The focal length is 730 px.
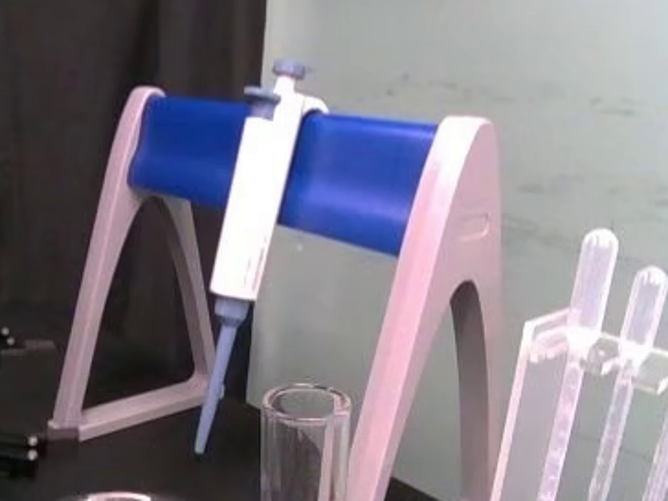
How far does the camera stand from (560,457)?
0.357 m

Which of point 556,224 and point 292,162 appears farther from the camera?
point 556,224

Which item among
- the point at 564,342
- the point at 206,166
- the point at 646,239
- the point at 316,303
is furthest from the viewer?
the point at 316,303

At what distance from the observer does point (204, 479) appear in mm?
531

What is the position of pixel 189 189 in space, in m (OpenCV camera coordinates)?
(-0.099, -0.041, 0.491)

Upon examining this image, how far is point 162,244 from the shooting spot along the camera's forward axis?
961mm

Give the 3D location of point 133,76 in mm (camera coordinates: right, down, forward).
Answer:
(-242, -210, 862)

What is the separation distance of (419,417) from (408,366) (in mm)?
572

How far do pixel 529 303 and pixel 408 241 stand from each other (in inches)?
18.31

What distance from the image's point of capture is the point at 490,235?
1.277 ft

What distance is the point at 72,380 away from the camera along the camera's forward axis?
1.824 feet

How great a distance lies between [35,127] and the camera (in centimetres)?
80.9

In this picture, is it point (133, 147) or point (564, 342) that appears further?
point (133, 147)

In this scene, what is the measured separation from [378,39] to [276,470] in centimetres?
77.3

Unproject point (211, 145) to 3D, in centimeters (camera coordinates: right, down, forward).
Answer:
(-8.2, -6.9, 48.1)

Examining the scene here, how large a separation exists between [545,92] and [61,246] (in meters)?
0.576

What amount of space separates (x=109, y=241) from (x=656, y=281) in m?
0.379

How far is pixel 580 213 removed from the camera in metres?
0.746

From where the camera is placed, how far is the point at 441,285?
1.194 ft

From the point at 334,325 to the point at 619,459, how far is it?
1.236 ft

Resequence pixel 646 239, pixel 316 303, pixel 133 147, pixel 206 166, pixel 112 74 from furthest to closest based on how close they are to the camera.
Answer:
1. pixel 316 303
2. pixel 112 74
3. pixel 646 239
4. pixel 133 147
5. pixel 206 166

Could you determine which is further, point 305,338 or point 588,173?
point 305,338

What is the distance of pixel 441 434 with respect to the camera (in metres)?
0.887
